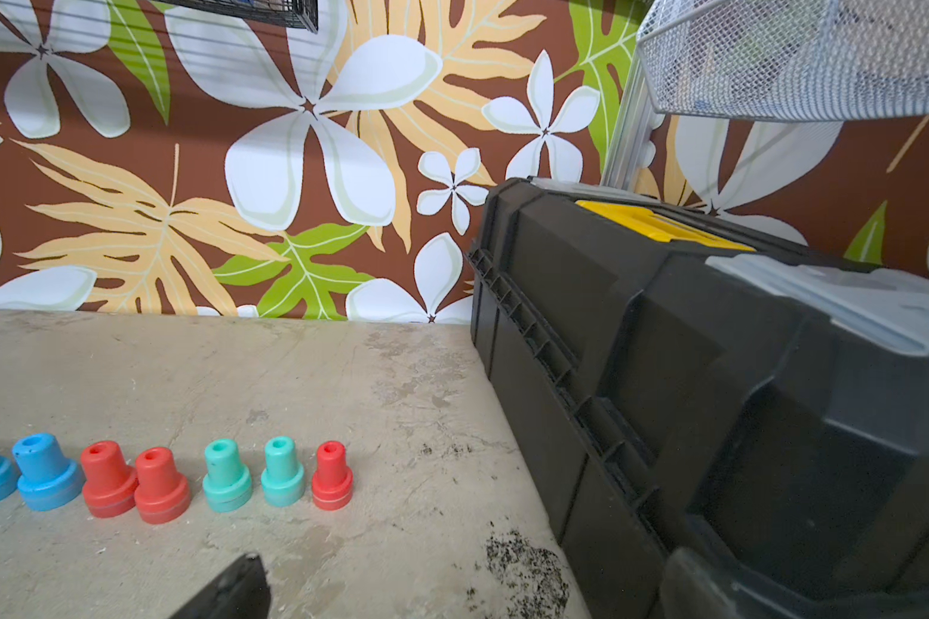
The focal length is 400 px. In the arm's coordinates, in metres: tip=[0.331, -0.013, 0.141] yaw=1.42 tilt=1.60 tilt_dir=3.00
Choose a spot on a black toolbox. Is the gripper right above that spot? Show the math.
Black toolbox: pixel (722, 428)
Where the gripper would land: below the picture
Gap right in the picture ≈ 0.082 m
Gap up in the picture ≈ 0.045 m
Picture right, in the arm's axes = (cos(yaw), sin(yaw)) = (cos(1.42), sin(1.42)) = (0.150, 0.989)
Picture up, in the arm's axes = (-sin(yaw), cos(yaw)) = (-0.989, 0.150)
Move = gap right · picture right + gap up · picture up = 0.082 · (0.150, 0.989) + 0.045 · (-0.989, 0.150) = (-0.032, 0.088) m
Target = tip + move = (0.331, -0.013) + (-0.032, 0.088) = (0.299, 0.075) m
Distance to move = √((-0.032)² + 0.088²) = 0.094 m
Lined up (within 0.02 m)? 0.094 ≥ 0.02, so no
